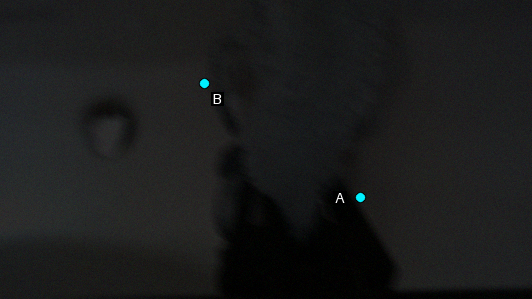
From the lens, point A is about 22 centimeters away.
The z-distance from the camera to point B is 27 centimeters.
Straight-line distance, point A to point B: 19 centimeters.
